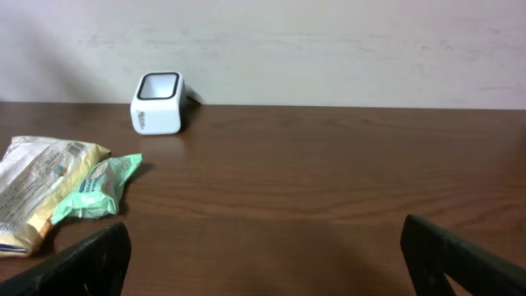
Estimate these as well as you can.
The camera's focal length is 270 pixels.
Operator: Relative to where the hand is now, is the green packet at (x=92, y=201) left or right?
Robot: left
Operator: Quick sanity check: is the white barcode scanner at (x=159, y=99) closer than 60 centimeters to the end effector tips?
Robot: yep
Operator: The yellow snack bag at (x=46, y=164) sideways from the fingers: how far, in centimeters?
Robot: 26.9 left
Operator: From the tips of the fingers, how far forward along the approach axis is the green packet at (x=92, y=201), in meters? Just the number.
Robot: 0.178
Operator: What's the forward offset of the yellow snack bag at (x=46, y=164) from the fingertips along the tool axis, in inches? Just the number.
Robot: 8.6
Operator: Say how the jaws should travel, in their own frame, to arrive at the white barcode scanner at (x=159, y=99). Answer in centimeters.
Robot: 18.4 left; 4.9 down; 39.8 forward
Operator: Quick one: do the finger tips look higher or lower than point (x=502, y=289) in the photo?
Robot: higher
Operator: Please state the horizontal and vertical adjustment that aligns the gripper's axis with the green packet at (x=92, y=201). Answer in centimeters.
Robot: 19.5 left; 11.2 down
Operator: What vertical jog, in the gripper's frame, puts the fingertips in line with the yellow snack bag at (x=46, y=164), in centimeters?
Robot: 8.5 down
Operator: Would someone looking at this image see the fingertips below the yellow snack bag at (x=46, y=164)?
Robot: yep
